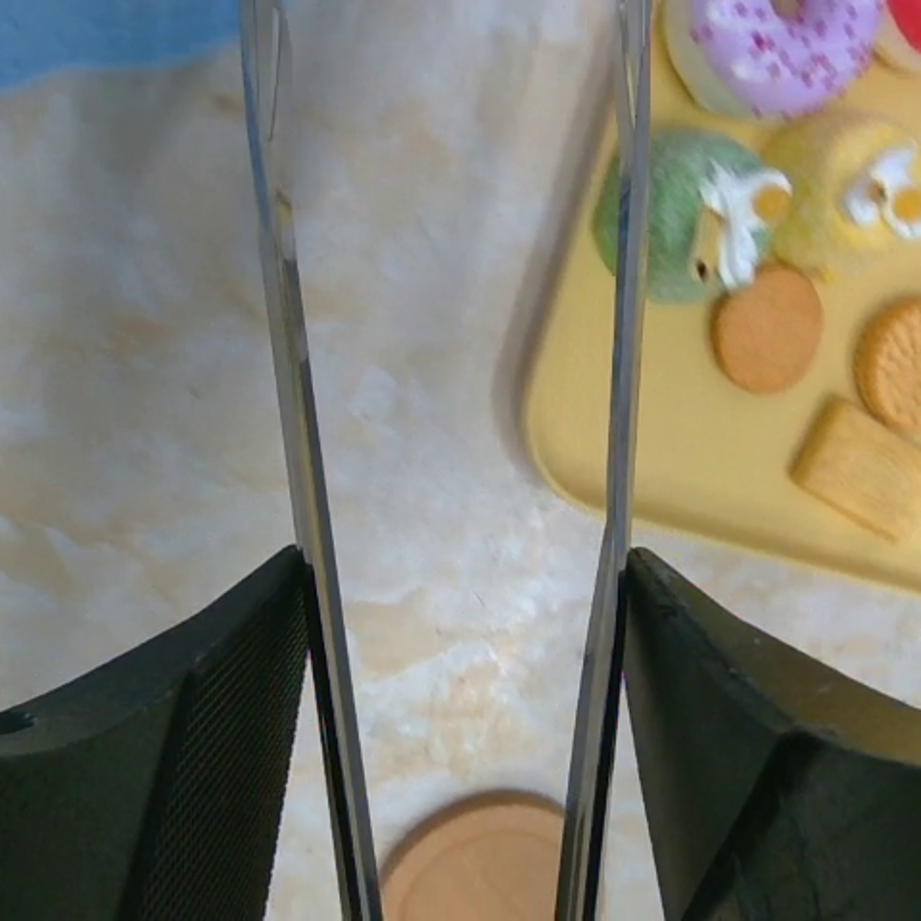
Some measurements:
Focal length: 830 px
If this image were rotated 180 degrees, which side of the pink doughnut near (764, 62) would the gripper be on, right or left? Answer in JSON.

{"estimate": "right"}

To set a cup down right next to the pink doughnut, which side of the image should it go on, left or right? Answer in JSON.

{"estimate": "right"}

